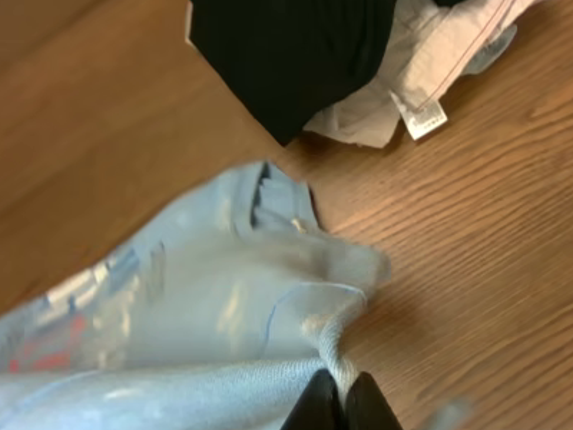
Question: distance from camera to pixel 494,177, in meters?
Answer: 0.411 m.

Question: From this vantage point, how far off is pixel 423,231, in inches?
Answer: 16.5 in.

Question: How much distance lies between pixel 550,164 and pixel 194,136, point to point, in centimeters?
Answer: 35.3 cm.

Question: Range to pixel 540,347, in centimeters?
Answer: 37.3 cm.

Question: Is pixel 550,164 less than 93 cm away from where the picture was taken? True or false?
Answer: True.

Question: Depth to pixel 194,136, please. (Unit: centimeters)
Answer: 50.2 cm.

